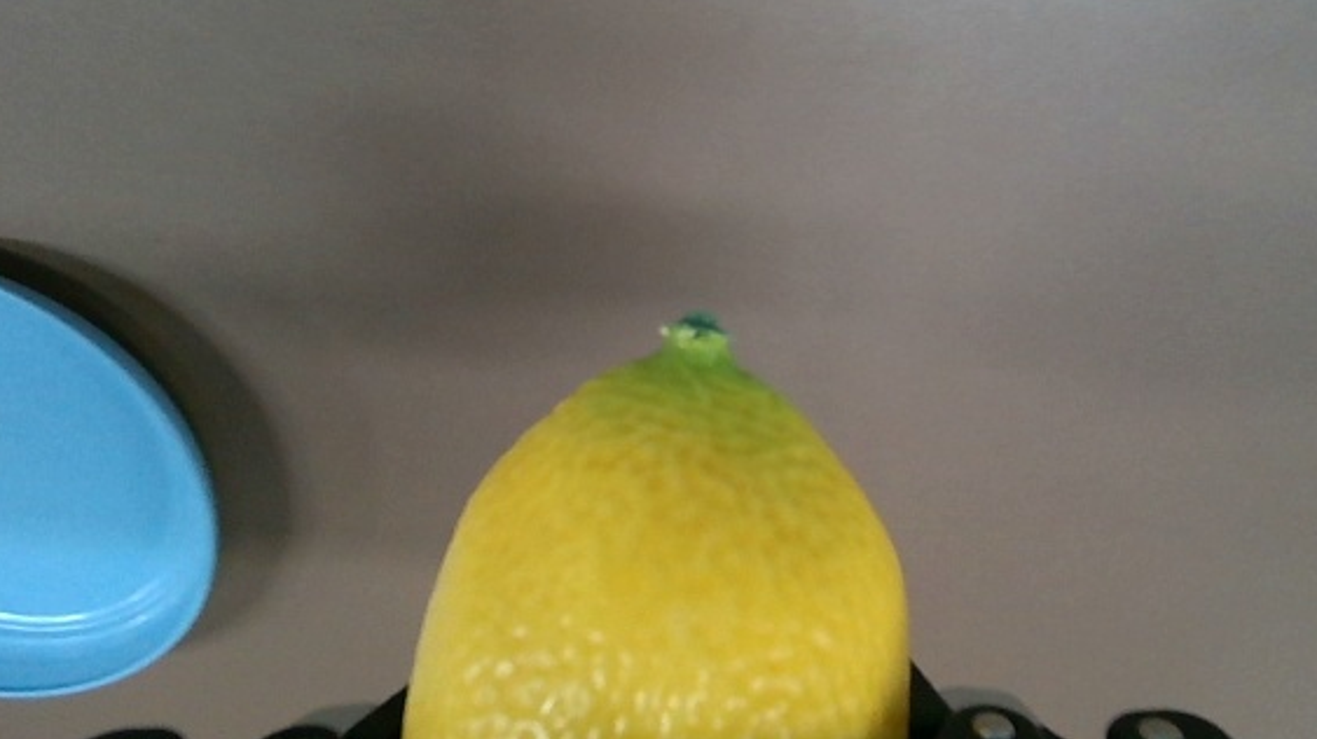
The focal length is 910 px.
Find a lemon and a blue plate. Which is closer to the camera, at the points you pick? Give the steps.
Lemon: at (660, 655), depth ≈ 8.6 cm
Blue plate: at (99, 492), depth ≈ 34.8 cm
Compare the depths: 8.6 < 34.8
Closer: lemon
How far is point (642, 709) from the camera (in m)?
0.085
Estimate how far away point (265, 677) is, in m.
0.400
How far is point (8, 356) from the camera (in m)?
0.325
